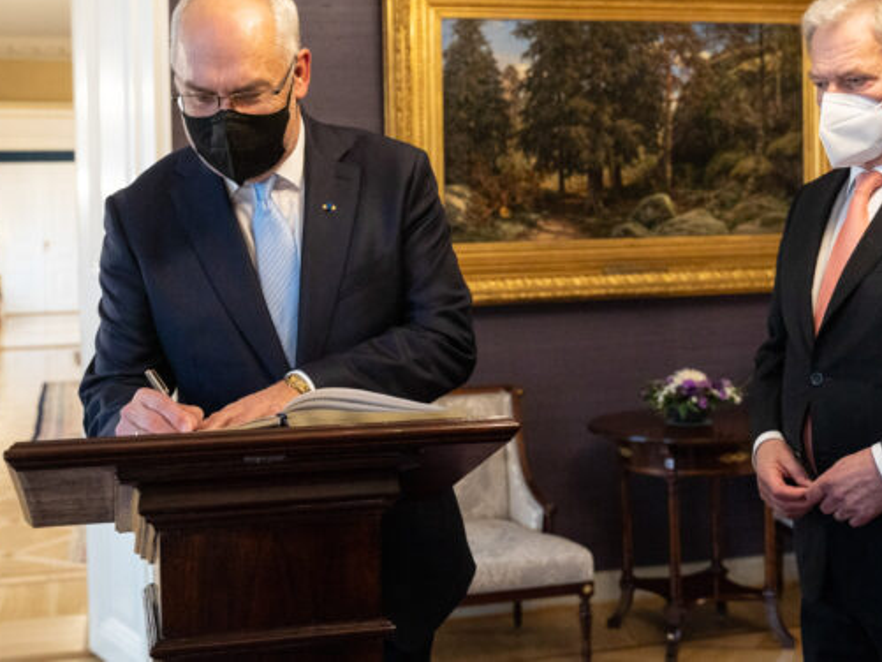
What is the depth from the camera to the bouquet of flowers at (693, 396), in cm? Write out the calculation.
Edge pixels: (643, 395), (743, 394)
Physical size parallel to the image plane ~ 36.2 cm
Size in the image = sqrt((743 - 643)**2 + (395 - 394)**2) = 100 px
Focal length ~ 1250 px
Depth = focal length * physical size / size in the image = 1250 * 36.2 / 100 = 452.5 cm
